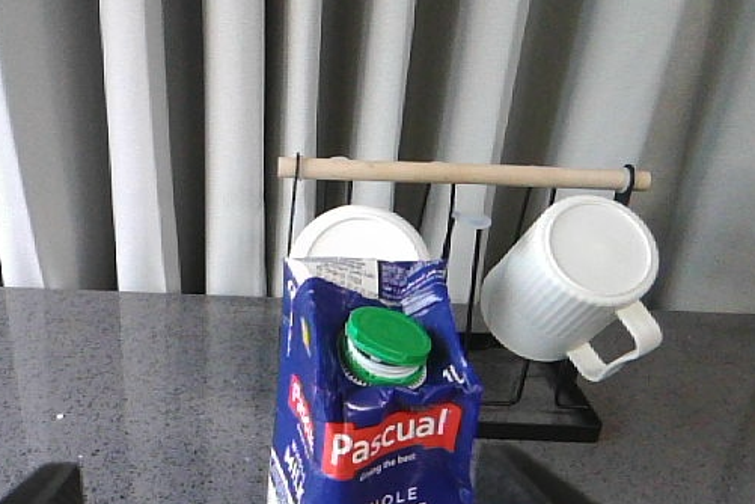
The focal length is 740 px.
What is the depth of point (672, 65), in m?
0.613
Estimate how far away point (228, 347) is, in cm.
61.2
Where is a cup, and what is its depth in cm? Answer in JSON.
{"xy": [582, 267], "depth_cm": 43.8}
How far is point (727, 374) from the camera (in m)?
0.617
